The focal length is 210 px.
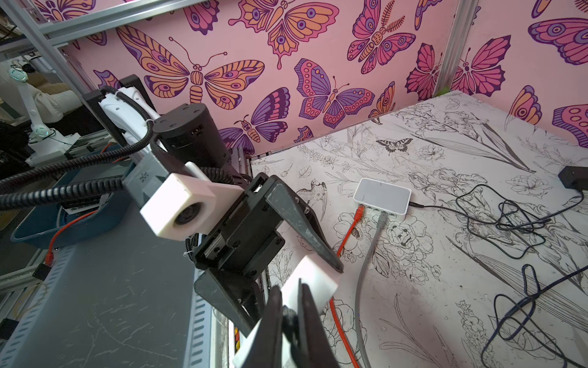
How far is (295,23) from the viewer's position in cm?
52.2

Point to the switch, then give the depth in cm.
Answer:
[314, 277], 10.9 cm

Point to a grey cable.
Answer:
[369,254]

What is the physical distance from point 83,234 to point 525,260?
912mm

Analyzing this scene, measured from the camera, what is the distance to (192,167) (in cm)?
15.4

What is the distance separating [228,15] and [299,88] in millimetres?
244

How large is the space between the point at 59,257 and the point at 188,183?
0.679m

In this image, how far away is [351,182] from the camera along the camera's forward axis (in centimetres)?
50.6

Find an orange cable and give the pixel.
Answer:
(350, 229)

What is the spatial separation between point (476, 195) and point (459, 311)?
228 mm

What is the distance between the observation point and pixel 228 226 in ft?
0.602

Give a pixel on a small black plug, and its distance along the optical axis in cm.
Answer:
(289, 318), 8.2 cm

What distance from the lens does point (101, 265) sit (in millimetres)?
482

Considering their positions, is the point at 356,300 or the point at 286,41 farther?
the point at 286,41

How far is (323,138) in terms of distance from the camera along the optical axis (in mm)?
648

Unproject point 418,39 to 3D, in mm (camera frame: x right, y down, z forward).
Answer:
(387, -389, 617)

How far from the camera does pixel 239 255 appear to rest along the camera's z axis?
19.9 centimetres

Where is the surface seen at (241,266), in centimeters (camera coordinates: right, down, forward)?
(-4.7, 8.2, 20.6)

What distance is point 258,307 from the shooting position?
18.1cm

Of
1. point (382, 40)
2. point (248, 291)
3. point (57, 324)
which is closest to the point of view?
point (248, 291)

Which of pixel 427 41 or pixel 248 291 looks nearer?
pixel 248 291
